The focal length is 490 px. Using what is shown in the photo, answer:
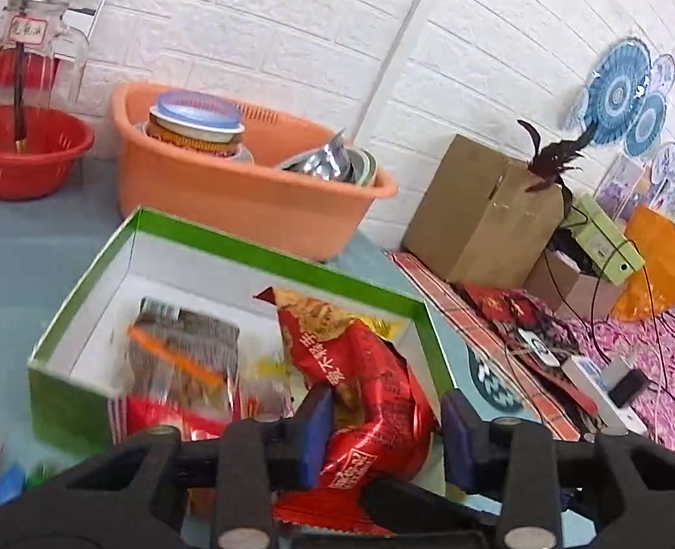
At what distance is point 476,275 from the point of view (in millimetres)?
901

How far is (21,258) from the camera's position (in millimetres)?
372

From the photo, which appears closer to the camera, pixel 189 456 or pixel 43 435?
pixel 189 456

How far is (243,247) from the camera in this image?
413 mm

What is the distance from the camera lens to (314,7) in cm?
61.8

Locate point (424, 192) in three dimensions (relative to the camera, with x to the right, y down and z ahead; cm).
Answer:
(16.9, -16.1, 93.1)

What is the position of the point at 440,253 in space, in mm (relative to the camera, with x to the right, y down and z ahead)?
(192, -39, 894)

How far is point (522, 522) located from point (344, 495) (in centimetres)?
8.2

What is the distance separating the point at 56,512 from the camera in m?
0.061

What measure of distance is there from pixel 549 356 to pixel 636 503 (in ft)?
2.703

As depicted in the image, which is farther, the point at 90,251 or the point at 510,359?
the point at 510,359

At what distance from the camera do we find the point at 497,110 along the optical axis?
0.886 meters

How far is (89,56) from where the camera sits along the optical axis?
0.518 metres

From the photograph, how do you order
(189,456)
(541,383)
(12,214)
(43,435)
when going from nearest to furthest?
1. (189,456)
2. (43,435)
3. (12,214)
4. (541,383)

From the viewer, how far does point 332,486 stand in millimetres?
131

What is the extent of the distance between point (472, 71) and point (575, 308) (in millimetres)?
548

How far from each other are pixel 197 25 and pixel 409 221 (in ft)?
1.849

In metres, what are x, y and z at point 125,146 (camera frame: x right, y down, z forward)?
(-0.209, -0.125, 0.432)

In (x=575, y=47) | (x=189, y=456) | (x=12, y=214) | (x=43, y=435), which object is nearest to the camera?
(x=189, y=456)

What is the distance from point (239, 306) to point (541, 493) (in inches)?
15.41

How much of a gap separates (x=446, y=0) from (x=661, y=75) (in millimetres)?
820

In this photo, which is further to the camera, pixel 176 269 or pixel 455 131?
pixel 455 131

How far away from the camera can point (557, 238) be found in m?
1.009
